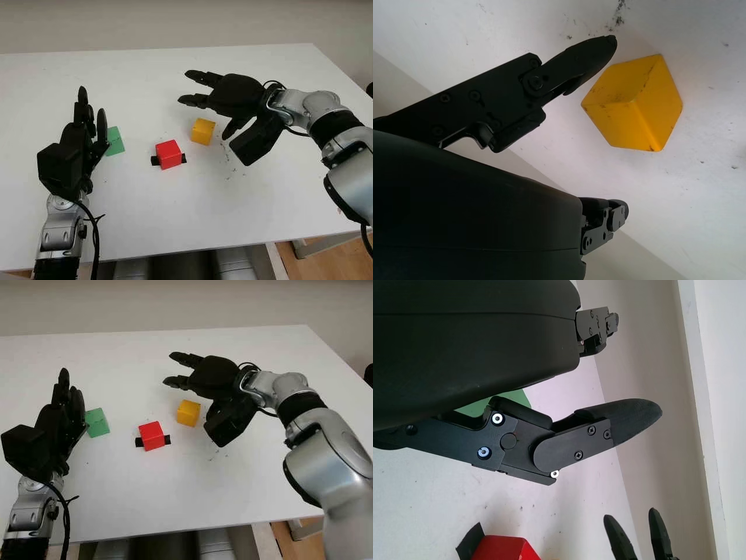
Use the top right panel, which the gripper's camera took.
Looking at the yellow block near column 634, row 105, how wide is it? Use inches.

2.5in

